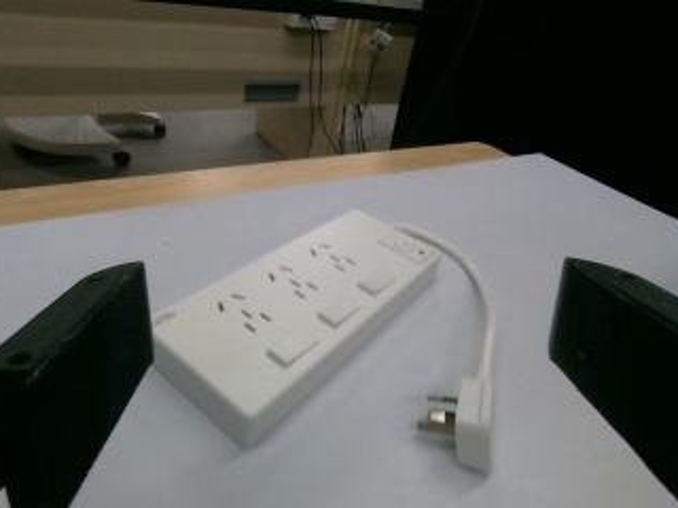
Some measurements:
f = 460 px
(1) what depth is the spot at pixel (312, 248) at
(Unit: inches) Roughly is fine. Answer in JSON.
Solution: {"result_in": 13}
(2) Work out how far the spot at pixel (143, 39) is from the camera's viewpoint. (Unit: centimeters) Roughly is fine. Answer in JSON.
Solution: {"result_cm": 125}
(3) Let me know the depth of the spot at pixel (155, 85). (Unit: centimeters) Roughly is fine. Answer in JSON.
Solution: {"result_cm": 134}
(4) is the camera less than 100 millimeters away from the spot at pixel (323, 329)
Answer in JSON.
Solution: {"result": false}
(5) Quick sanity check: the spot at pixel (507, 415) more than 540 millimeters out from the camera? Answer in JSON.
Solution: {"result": false}
